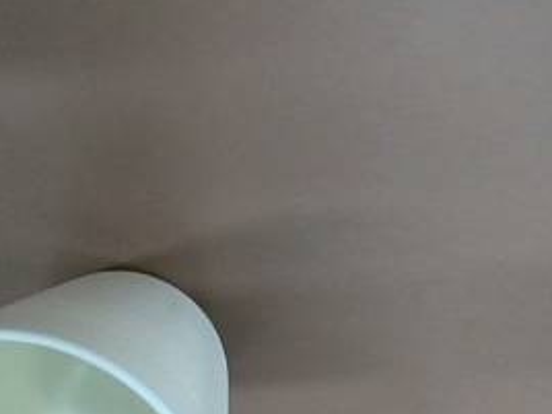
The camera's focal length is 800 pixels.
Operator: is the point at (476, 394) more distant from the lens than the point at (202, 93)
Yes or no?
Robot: yes
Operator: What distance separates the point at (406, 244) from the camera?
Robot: Seen from the camera, the point at (406, 244) lies at a depth of 20.5 cm.
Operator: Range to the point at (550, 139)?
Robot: Seen from the camera, the point at (550, 139) lies at a depth of 19.7 cm.
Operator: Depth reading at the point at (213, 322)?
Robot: Measured from the camera, the point at (213, 322) is 21.1 cm away.
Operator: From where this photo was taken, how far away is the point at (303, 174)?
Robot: The camera depth at the point at (303, 174) is 19.7 cm.
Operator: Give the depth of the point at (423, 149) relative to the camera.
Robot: The camera is separated from the point at (423, 149) by 19.6 cm.
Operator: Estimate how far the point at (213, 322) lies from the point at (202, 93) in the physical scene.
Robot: Straight-line distance, the point at (202, 93) to the point at (213, 322): 6.2 cm.
